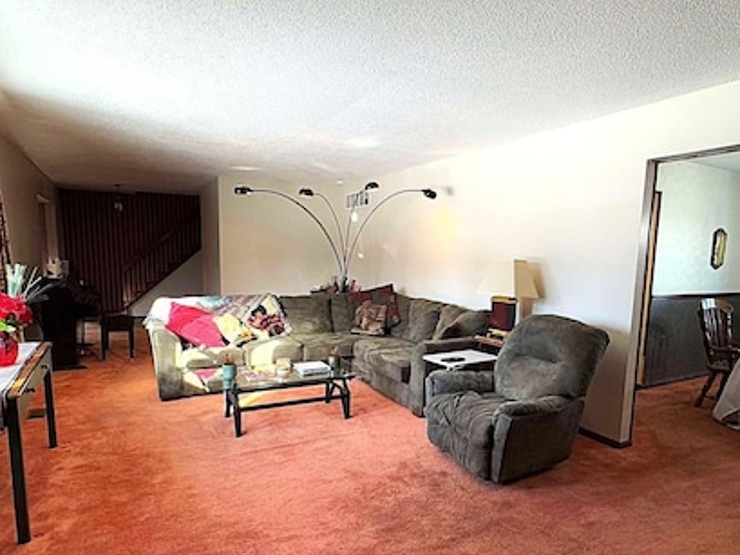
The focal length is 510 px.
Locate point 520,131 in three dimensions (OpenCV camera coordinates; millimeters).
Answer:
(1176, -1125, 4068)

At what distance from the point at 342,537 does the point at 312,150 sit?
3674 mm

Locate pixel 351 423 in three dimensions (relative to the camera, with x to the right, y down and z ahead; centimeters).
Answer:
(-13, 113, 386)

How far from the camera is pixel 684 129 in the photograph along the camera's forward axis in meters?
3.07

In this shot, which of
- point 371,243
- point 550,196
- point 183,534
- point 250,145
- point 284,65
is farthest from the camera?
point 371,243

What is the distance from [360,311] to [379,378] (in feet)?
3.91

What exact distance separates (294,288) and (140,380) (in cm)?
288

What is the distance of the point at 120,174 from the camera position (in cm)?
722

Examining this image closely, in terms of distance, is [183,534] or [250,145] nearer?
[183,534]

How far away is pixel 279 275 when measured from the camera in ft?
24.6

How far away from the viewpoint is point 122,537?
7.63 ft

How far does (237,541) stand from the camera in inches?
90.6

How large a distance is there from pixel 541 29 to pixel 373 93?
1210 mm

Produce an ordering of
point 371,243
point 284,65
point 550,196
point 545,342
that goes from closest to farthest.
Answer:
point 284,65
point 545,342
point 550,196
point 371,243

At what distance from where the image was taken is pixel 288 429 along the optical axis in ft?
12.2

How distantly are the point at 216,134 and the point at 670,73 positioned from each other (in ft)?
10.9

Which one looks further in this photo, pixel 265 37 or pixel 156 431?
pixel 156 431

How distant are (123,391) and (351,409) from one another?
219cm

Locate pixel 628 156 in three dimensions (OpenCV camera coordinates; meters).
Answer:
(1.71, -0.79, 3.41)

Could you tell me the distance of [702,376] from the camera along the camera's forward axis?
5.46 m

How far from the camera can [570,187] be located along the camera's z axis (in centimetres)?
387

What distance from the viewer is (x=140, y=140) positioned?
15.5ft

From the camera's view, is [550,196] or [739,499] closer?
[739,499]
